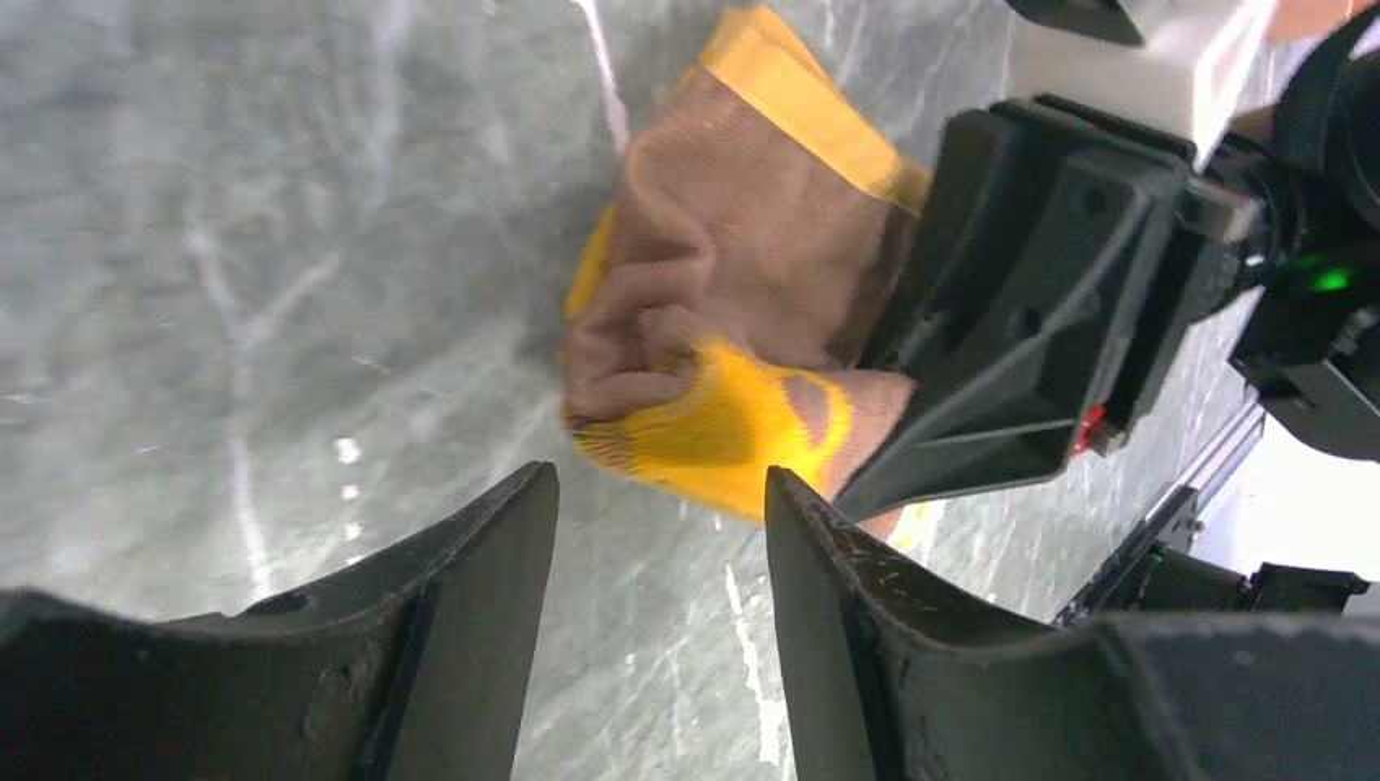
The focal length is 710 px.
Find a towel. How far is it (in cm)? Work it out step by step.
Location: (749, 243)
Endpoints: (679, 494), (842, 93)
Size in the image = √((842 − 679)² + (494 − 93)²) = 433 px
Physical size ≈ 11.6 cm
Depth = focal length × physical size ÷ size in the image = 710 × 11.6 ÷ 433 = 19.0 cm
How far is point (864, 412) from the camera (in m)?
0.188
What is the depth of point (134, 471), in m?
0.148
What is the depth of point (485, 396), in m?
0.193
